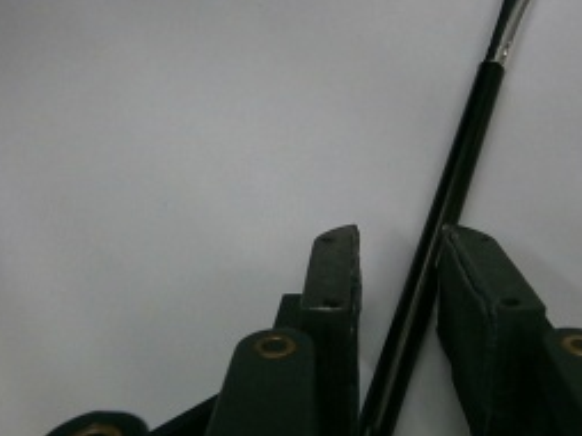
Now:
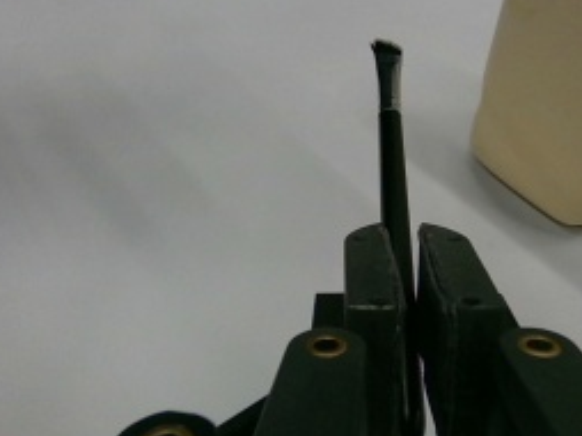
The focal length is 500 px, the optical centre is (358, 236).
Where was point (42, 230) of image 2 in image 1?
[244, 262]
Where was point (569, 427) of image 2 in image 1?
on the gripper
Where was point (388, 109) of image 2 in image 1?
moved
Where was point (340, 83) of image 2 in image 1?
out of view
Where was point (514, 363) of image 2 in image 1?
on the gripper
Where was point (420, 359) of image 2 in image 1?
on the gripper
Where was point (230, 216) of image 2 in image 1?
out of view
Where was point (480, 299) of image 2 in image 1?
on the gripper
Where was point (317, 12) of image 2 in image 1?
out of view
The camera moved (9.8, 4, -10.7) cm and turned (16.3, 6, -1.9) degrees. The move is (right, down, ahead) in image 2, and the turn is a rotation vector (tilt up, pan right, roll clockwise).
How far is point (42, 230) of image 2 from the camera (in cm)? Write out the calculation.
In image 1: (244, 262)
Lens distortion: small
Without the rotation = (244, 262) rotated by (-16.3, -6, 1.9) degrees = (175, 409)
Parallax in y = 409 - 230 = 179 px
Pixels from centre = 409 - 236 = 173 px
Depth = (focal length * move down - pixels from centre * move ahead) / parallax = (500 * 4 - 173 * (-10.7)) / 179 = (2000 - (-1851.1)) / 179 = 3851.1 / 179 = 21.5 cm
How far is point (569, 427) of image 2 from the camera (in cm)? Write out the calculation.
In image 1: it moves with the camera, so can't triangulate
Depth by eye ~ 5.4 cm
